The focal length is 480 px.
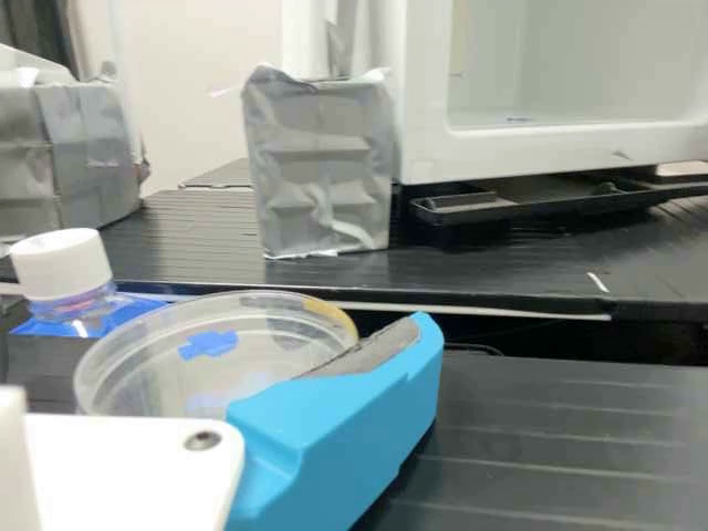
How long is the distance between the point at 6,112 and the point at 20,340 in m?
0.19

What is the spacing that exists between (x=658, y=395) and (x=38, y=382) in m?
0.23

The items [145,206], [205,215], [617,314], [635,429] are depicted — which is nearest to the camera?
[635,429]

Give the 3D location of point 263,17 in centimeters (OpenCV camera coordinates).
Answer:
(-18.7, -49.1, 96.2)

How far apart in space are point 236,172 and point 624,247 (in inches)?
19.90

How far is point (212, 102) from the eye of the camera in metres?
1.03

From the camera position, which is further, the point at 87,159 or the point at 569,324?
the point at 87,159

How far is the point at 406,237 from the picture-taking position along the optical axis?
0.37 metres

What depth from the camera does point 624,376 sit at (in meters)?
0.18

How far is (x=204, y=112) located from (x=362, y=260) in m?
0.85

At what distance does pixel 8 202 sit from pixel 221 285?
196 millimetres

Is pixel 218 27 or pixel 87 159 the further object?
pixel 218 27

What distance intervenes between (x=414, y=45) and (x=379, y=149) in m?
0.07

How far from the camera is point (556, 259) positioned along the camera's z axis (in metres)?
0.31

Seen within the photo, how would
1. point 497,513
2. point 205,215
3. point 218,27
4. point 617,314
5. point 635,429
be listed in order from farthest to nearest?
point 218,27, point 205,215, point 617,314, point 635,429, point 497,513

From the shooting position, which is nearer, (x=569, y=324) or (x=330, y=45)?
(x=569, y=324)

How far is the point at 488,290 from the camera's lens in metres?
0.27

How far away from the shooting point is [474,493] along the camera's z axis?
0.13m

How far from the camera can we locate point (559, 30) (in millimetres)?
583

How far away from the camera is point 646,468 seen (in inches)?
5.44

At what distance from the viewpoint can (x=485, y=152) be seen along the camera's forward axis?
1.178 ft

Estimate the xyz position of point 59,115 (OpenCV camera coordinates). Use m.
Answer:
(-0.221, -0.111, 0.360)

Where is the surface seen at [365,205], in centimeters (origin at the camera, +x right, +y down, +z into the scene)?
(0.5, -4.1, 32.8)
